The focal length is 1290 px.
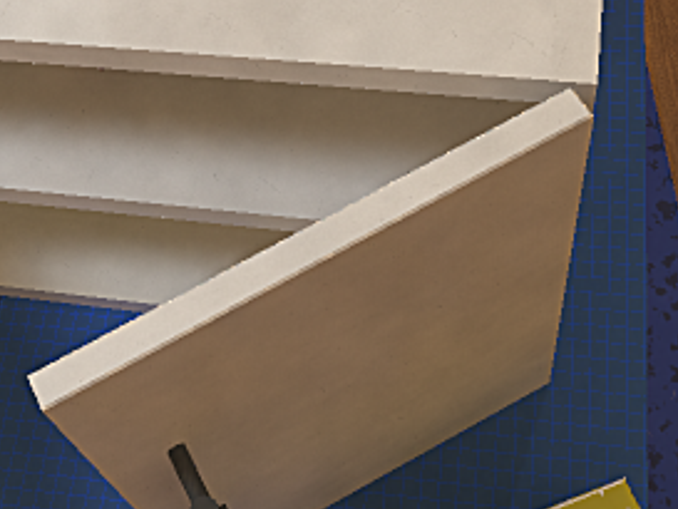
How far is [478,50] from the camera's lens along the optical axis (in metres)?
0.472

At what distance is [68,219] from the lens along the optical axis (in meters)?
0.775

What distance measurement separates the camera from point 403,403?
0.624 meters

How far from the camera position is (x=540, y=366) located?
2.259ft

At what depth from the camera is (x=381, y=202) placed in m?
0.450
